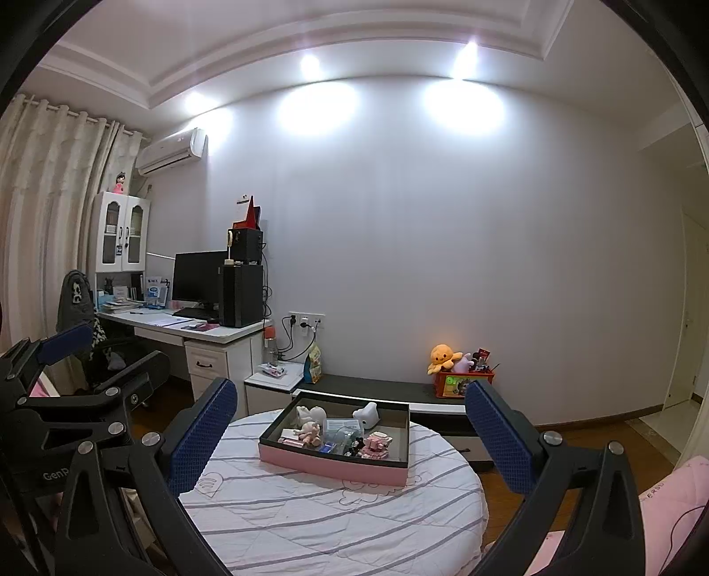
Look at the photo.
Which is nearest the camera out of pixel (533,139) and pixel (350,502)? pixel (350,502)
Depth of pixel (224,98) from the viewer? 166 cm
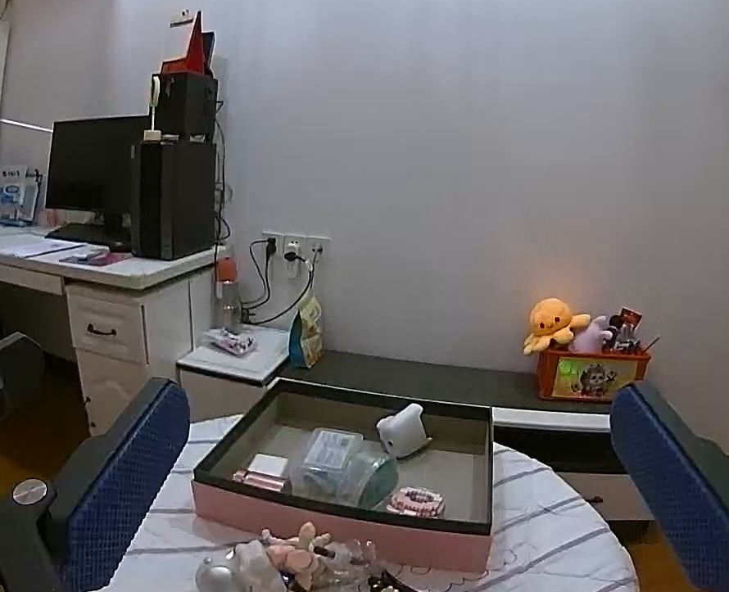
Which is nearest the camera out of pixel (116,283) and pixel (526,289)? pixel (116,283)
Depth of pixel (165,300) from the viewer? 139 cm
